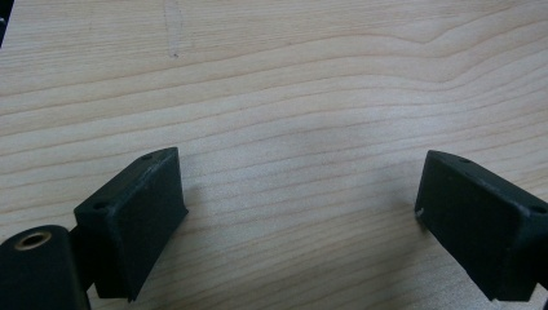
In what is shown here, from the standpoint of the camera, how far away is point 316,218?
10.0 cm

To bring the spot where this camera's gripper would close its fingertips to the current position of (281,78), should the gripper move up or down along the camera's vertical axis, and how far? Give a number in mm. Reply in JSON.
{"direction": "up", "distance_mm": 42}

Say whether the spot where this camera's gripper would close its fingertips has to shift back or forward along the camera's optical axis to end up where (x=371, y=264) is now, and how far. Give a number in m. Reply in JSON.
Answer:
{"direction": "back", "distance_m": 0.020}

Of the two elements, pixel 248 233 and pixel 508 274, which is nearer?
pixel 508 274

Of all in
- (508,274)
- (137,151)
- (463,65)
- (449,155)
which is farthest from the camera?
(463,65)

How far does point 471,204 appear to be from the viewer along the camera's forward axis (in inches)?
2.75

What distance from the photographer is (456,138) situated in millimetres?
114

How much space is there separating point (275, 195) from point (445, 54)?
0.108 metres

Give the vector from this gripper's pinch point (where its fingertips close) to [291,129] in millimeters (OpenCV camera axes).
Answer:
(-2, -18, 2)

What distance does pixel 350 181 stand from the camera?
106 mm

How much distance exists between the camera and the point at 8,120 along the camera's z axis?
0.117 meters

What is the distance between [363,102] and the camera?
0.121 metres

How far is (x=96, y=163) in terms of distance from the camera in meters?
0.108

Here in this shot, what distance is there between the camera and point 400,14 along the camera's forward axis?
0.146m

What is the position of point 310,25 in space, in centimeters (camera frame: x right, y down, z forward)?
(1.9, -6.6, 14.2)

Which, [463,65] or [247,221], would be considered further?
[463,65]

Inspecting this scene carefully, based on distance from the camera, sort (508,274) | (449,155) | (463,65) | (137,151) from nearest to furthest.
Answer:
(508,274) → (449,155) → (137,151) → (463,65)

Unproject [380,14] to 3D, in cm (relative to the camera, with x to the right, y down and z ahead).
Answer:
(5.6, -7.3, 14.6)

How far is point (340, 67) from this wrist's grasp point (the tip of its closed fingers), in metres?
0.055

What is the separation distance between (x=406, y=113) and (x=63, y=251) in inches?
4.85

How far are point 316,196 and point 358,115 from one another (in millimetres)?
41

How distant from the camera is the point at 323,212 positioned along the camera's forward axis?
0.330ft

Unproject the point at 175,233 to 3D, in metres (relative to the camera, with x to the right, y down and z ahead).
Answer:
(-0.034, 0.027, 0.097)

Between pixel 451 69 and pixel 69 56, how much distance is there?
0.181 metres

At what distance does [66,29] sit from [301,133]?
13.1cm

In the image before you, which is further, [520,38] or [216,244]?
[520,38]
